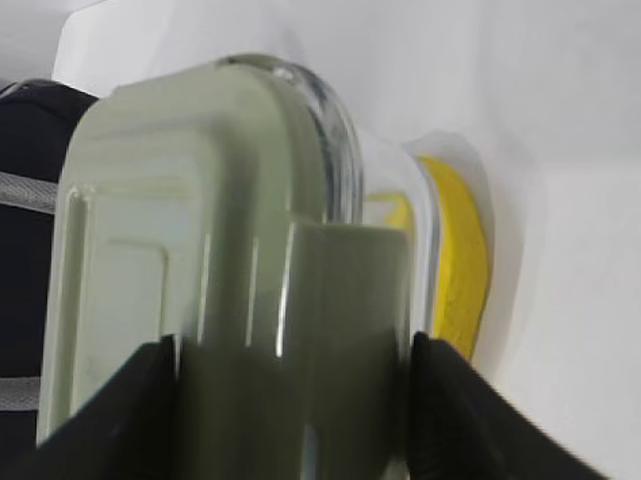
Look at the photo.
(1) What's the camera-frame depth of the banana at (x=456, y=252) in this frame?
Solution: 34.6 cm.
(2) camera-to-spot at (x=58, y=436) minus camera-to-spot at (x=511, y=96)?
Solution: -29.5 cm.
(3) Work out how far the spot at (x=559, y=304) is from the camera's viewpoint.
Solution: 34.0 cm.
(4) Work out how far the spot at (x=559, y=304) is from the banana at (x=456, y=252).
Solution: 5.7 cm.
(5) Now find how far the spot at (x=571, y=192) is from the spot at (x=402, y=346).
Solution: 25.5 cm.
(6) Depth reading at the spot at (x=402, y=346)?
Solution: 12.2 cm.
